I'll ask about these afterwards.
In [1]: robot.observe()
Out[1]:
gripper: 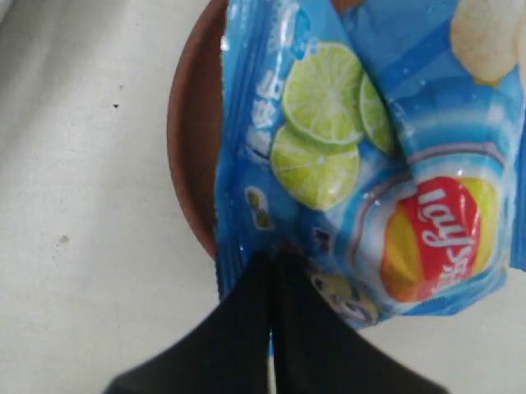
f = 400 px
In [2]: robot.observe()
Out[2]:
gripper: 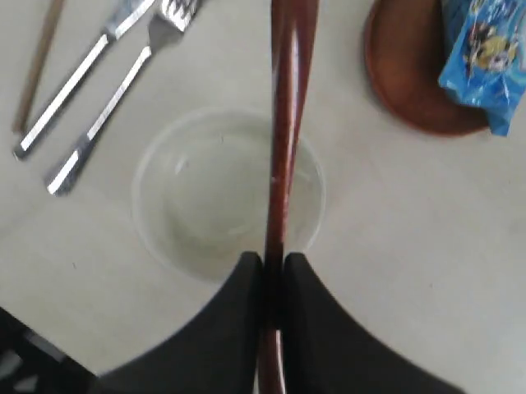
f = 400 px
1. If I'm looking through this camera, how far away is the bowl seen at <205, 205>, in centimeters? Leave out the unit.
31.7
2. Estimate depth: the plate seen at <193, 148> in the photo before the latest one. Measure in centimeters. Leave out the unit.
14.6
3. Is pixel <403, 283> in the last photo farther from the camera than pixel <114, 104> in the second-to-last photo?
Yep.
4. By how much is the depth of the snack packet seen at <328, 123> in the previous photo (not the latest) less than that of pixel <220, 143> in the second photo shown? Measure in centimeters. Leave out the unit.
21.8
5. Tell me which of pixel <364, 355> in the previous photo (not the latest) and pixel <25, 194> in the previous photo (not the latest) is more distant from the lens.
pixel <25, 194> in the previous photo (not the latest)
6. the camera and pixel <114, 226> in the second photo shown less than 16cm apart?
Nope.
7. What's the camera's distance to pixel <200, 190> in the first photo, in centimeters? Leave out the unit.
15.1
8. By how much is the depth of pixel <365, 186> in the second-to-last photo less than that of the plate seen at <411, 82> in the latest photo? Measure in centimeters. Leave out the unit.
24.2
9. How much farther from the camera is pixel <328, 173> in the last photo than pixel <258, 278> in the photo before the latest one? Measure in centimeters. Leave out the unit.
24.1
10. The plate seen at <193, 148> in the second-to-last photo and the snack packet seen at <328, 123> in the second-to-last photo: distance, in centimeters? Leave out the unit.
6.3
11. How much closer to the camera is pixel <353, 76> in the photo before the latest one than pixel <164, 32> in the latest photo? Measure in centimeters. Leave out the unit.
20.6
